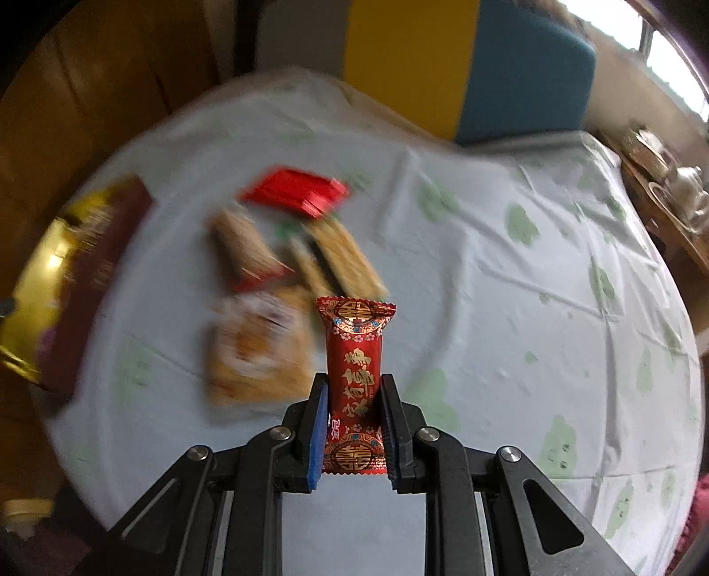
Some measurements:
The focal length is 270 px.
<question>camera to the surface at x=222, y=120 distance pls
Report lengths in mm. Number only.</question>
<answer>411</answer>
<question>Range to the surface at x=304, y=175 (mm)? Number only.</question>
<answer>260</answer>
<question>How far is the surface at x=304, y=175 from the surface at x=495, y=408 (mm)? Number only.</question>
<answer>278</answer>
<question>I want to know how far the surface at x=211, y=371 is from the camera. Report lengths in mm. Number only.</question>
<answer>176</answer>
